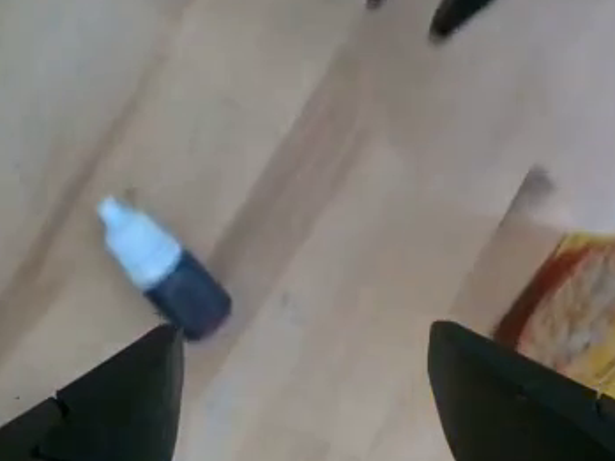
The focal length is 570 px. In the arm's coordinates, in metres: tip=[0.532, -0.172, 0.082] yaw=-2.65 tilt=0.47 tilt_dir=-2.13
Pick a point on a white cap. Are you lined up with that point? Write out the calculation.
White cap: at (161, 274)
Going straight down, the gripper lands at: (198, 284)
Offset right in the image ≈ -0.012 m
Offset up in the image ≈ 0.004 m
Image right, in the arm's axes = (cos(yaw), sin(yaw)) = (cos(-2.65), sin(-2.65)) = (-0.882, -0.472)
Image up, in the arm's axes = (-sin(yaw), cos(yaw)) = (0.472, -0.882)
Move = offset right · image right + offset up · image up = -0.012 · (-0.882, -0.472) + 0.004 · (0.472, -0.882) = (0.012, 0.002) m
New position = tip + move = (0.532, -0.172) + (0.012, 0.002) = (0.544, -0.170) m
Distance to move = √(0.012² + 0.002²) = 0.012 m
Lined up (within 0.02 m)? 0.012 < 0.02, so yes
